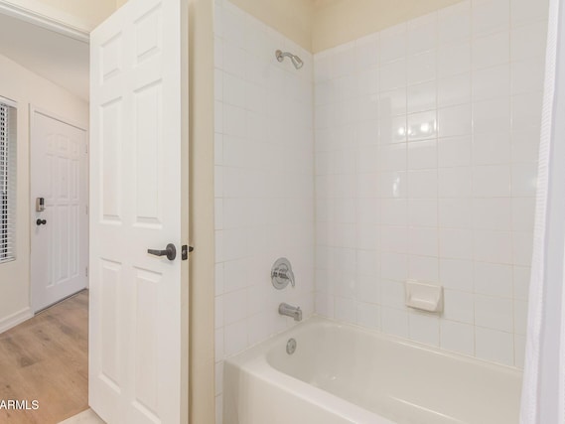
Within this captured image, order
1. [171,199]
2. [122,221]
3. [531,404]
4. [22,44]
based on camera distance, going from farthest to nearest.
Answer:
[22,44]
[122,221]
[171,199]
[531,404]

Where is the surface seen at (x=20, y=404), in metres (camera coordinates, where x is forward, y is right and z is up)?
(1.74, -1.43, -1.05)

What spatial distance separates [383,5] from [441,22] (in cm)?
34

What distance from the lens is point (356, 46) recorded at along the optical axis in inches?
70.0

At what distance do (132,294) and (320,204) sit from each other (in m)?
1.13

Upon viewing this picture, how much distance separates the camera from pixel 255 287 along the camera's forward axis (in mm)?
1563

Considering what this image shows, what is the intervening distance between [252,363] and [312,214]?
3.05 feet

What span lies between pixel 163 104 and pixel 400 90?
1.15 metres

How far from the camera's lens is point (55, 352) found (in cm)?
235

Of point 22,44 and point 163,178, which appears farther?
point 22,44

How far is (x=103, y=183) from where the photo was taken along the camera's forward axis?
61.3 inches

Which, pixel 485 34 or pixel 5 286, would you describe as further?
pixel 5 286

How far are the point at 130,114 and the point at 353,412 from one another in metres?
1.47

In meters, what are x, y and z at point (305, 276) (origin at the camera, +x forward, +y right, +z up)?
(1.91, 0.14, -0.39)

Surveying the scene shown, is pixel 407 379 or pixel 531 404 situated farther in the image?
pixel 407 379

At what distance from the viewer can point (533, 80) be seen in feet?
4.21

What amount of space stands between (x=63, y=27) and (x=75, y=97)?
2795 millimetres

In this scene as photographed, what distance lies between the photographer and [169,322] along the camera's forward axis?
1.23 m

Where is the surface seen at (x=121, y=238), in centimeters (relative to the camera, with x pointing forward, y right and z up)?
(145, -74, -12)

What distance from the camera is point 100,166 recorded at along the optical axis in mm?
1573

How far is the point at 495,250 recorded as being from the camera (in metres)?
1.38

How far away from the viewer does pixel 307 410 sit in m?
1.11

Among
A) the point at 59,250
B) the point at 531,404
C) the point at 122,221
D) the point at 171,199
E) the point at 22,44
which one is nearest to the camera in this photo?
the point at 531,404
